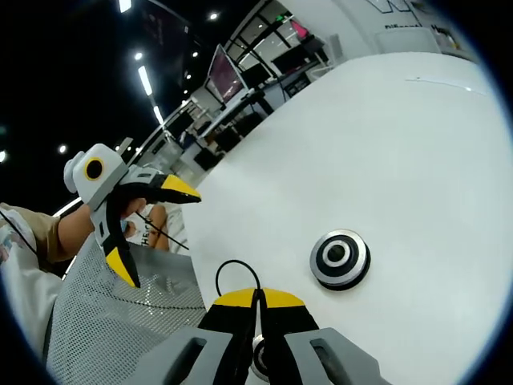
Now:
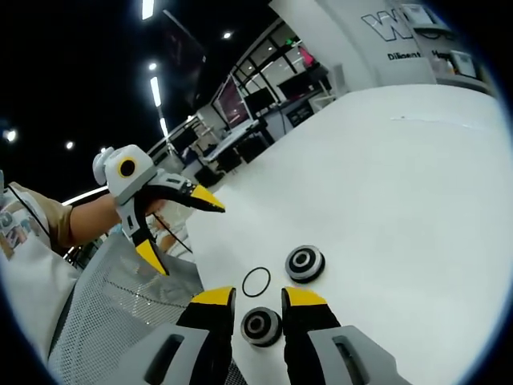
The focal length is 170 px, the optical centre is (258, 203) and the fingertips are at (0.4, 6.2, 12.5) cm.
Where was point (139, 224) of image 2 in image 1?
[109, 231]
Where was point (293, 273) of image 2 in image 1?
[324, 277]
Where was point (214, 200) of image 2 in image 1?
[187, 189]
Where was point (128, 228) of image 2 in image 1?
[100, 235]
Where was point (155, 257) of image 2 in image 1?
[123, 267]
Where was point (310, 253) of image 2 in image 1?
[349, 242]
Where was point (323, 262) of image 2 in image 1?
[368, 257]
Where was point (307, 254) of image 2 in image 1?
[345, 245]
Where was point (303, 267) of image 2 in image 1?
[340, 267]
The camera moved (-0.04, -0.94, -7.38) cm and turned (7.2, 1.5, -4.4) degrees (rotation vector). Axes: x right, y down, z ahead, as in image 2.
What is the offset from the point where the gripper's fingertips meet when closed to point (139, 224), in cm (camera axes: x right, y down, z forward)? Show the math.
Match in image 1: (109, 231)
Lens distortion: too large to triangulate
Depth ≈ 17.2 cm
Right of the camera ≈ -14.9 cm
Down from the camera ≈ 2.6 cm
From the fingertips = (right, down, depth) − fingertips = (-14.9, 2.6, 17.2) − (0.4, 6.2, 12.5) = (-15.3, -3.6, 4.7) cm
Would the fingertips close on that exact spot? no
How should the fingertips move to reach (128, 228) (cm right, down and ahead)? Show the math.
Match in image 1: (100, 235)
Lens distortion: too large to triangulate
Depth ≈ 16.8 cm
Right of the camera ≈ -16.6 cm
Down from the camera ≈ 3.1 cm
From the fingertips = (right, down, depth) − fingertips = (-16.6, 3.1, 16.8) − (0.4, 6.2, 12.5) = (-17.0, -3.1, 4.3) cm
Would the fingertips close on that exact spot? no
